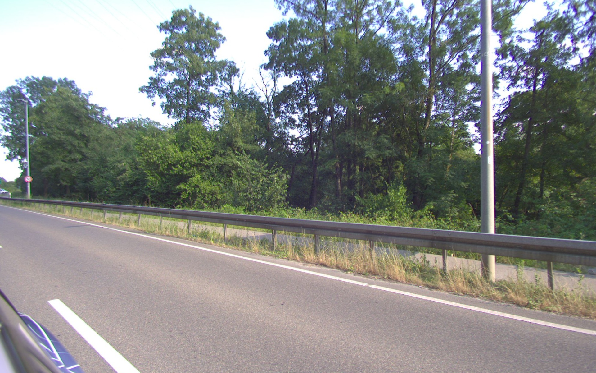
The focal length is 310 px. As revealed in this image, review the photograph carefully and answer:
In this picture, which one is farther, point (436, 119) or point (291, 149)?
point (291, 149)

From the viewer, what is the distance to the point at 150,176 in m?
19.3

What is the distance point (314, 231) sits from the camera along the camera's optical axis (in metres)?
6.61

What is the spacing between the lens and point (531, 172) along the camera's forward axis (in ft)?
54.4

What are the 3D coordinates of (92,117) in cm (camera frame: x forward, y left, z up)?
(3516, 2274, 755)

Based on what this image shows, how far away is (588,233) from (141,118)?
2512 inches

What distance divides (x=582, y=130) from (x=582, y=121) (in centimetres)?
55

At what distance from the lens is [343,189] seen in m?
21.5

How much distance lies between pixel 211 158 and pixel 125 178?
955cm

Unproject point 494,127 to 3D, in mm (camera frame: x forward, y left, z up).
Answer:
(20548, -13304, 3751)

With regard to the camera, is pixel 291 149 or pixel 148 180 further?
pixel 291 149

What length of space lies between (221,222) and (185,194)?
9.87 meters

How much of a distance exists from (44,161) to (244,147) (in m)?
37.2

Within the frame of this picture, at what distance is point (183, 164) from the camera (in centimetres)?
1825

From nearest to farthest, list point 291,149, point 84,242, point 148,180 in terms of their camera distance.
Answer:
point 84,242 → point 148,180 → point 291,149

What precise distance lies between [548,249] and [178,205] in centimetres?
1951

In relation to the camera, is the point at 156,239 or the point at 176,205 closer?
the point at 156,239

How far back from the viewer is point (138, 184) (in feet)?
77.3

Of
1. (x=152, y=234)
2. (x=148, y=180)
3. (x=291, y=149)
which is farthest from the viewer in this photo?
(x=291, y=149)

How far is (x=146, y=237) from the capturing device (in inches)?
387

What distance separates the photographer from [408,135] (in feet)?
66.1

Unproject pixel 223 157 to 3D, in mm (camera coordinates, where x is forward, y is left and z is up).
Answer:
(19127, 4312, 1690)

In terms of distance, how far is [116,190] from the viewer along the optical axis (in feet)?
86.1
